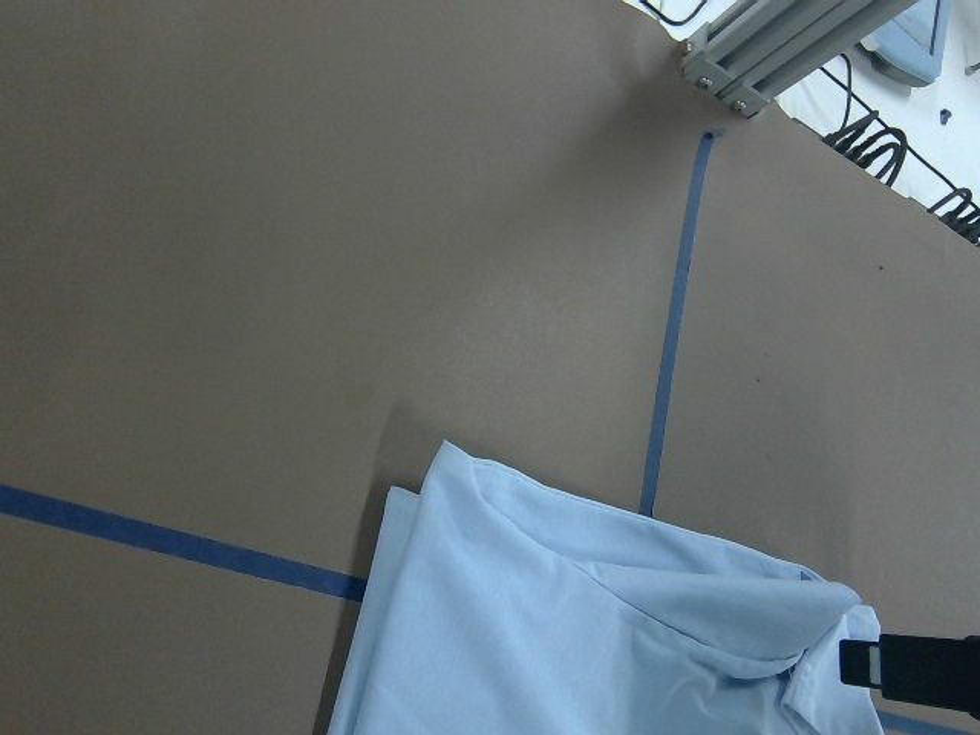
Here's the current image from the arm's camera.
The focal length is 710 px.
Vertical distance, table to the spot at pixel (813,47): 0.07 metres
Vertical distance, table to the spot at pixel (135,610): 0.00 metres
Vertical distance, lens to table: 0.33 metres
